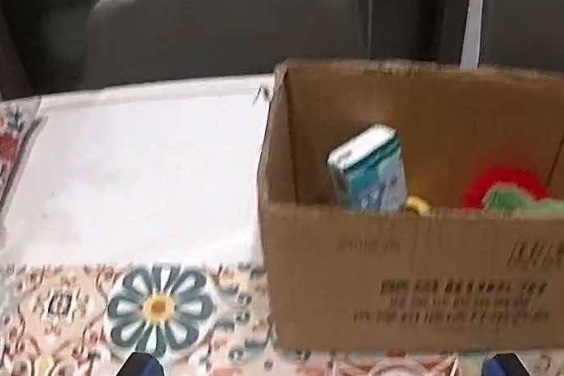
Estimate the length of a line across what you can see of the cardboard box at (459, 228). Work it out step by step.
Actual size ≈ 20.6 cm
Edge pixels: (457, 354), (462, 67)
Apparent size = √((462 − 457)² + (354 − 67)²) = 287 px
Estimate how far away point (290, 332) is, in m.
0.340
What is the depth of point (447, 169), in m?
0.407
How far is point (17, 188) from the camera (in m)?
0.498
